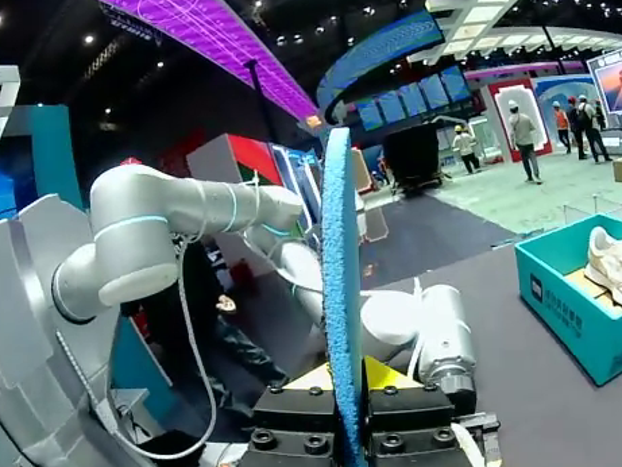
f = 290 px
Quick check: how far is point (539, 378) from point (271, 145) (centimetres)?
Best guess: 703 cm.
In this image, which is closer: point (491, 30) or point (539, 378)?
Closer: point (539, 378)
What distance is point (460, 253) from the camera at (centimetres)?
I'd estimate 294 cm.
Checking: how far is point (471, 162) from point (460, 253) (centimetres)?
514 cm or so.
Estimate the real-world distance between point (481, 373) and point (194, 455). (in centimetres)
About 94 cm apart.
